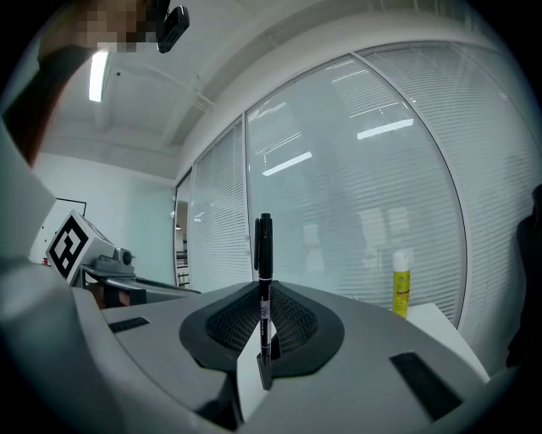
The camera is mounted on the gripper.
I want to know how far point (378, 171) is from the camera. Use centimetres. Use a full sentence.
In camera coordinates, point (378, 171) has a depth of 42.3 cm.
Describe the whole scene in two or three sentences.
A wide fisheye view shows a grey gripper in a bright indoor room with a dark pen standing upright in the middle. Behind it are large glass panels with blinds, and a yellow bottle with a white cap stands to the right. On the left is a black-and-white square tag on a device, with part of a person's arm above.
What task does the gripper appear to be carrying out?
It seems to be handling a dark pen held upright at its jaws.
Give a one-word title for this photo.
Workspace
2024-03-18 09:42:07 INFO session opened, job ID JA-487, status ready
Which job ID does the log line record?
JA-487
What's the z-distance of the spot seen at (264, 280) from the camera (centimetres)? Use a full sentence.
The estimated depth of the spot seen at (264, 280) from the camera is 9.8 cm.
